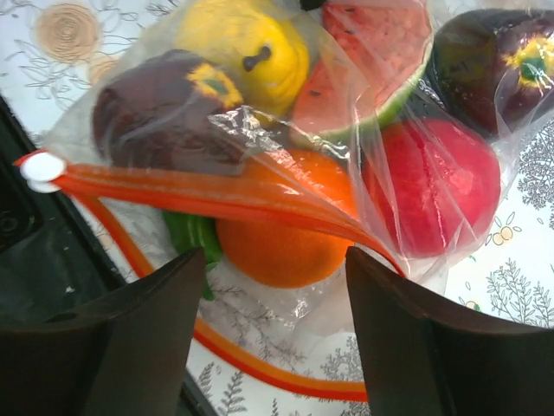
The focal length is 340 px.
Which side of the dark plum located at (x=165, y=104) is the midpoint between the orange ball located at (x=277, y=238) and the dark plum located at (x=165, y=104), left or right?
right

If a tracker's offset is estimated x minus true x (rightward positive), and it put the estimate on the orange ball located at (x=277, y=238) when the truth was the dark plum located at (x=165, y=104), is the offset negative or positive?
positive

